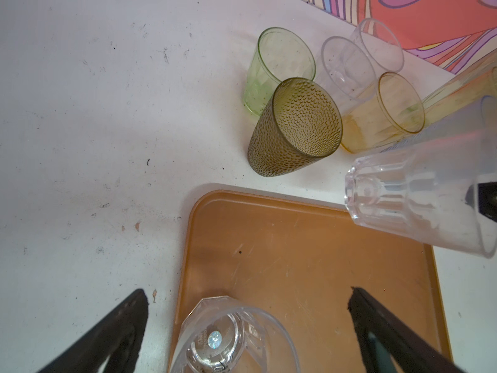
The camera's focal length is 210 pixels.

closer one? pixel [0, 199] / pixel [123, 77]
Pixel [0, 199]
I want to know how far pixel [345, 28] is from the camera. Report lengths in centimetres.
42.0cm
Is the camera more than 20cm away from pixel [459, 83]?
Yep
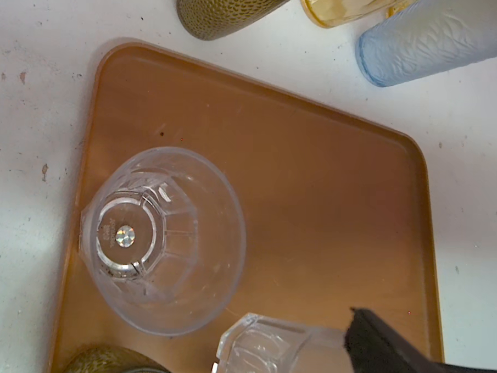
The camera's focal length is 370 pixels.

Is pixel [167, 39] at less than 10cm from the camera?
Nope
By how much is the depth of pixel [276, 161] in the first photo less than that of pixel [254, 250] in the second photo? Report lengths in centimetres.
11.5cm
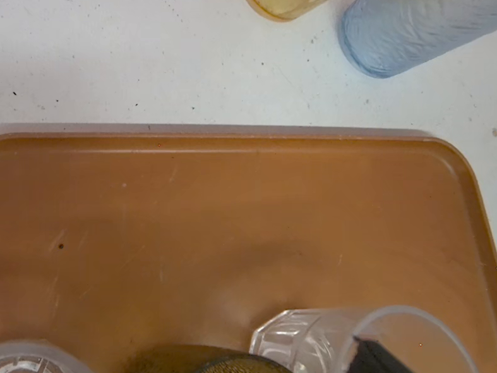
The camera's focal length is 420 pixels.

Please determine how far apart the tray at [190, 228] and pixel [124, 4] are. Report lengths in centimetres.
15.5cm
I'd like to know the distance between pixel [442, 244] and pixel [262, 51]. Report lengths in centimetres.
19.0cm
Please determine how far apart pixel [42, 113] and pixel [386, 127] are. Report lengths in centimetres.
26.8cm
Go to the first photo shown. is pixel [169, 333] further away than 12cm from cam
Yep
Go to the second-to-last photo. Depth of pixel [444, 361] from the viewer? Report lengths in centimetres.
44.4cm
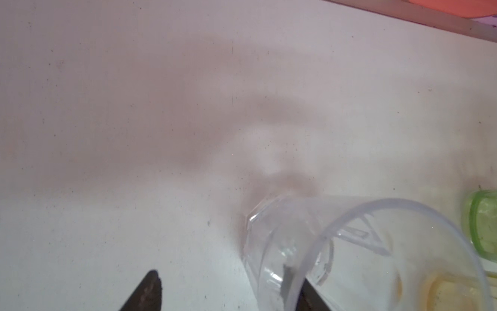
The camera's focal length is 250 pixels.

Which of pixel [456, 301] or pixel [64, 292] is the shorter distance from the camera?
Pixel [64, 292]
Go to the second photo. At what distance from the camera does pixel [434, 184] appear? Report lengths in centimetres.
49.8cm
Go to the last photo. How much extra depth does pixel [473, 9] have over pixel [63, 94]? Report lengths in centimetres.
16.8cm
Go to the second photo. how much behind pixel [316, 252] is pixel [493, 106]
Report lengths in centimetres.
24.6cm
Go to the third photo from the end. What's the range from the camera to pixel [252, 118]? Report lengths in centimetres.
33.8cm
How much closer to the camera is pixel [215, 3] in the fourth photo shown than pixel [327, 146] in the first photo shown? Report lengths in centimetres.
2.7cm
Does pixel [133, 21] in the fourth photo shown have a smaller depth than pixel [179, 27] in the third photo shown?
Yep
